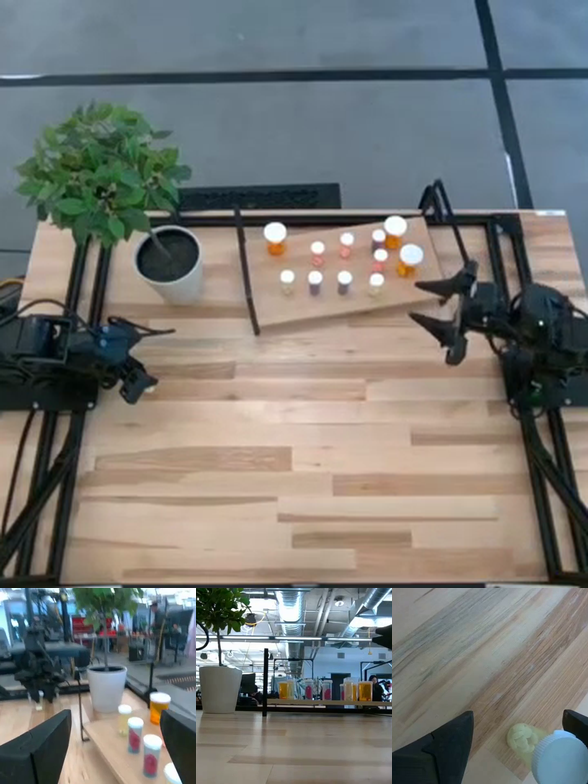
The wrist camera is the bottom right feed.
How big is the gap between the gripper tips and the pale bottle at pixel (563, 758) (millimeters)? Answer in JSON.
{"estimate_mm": 43}
